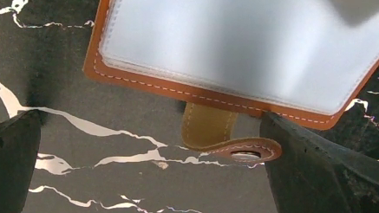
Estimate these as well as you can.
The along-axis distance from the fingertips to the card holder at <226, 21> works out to 0.8 centimetres.
